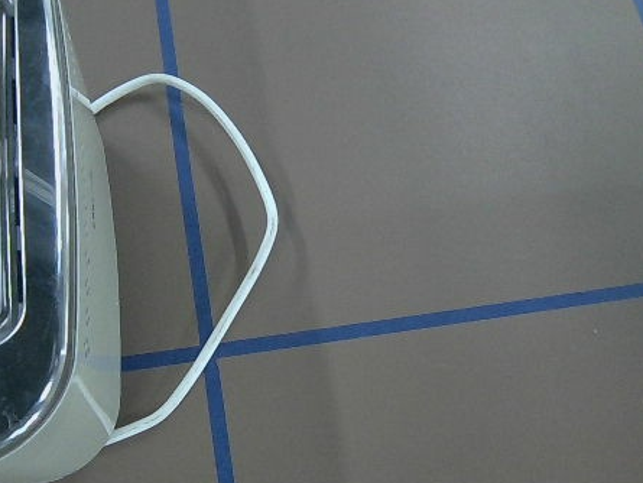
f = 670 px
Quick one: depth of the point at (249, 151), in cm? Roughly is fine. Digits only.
46
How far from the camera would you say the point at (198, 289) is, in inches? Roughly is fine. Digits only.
18
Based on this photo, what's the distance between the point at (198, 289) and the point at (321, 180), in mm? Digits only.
120
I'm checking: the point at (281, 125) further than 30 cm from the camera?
Yep.
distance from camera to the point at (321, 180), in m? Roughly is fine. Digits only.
0.49
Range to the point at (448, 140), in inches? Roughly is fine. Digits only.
20
